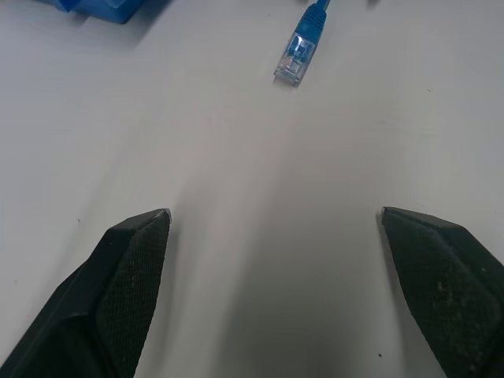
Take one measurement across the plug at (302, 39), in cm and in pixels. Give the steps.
Actual span ~ 1.2 cm
Endpoints: (292, 34), (316, 46)
Apparent span = sqrt((316 - 292)**2 + (46 - 34)**2) = 27 px
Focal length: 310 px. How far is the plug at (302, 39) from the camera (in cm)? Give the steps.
Distance = focal length * actual span / apparent span = 310 * 1.2 / 27 = 13.8 cm
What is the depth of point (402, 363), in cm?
8.5
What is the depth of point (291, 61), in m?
0.13
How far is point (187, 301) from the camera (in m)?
0.10
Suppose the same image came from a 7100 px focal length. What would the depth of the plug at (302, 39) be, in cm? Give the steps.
Distance = focal length * actual span / apparent span = 7100 * 1.2 / 27 = 315.6 cm
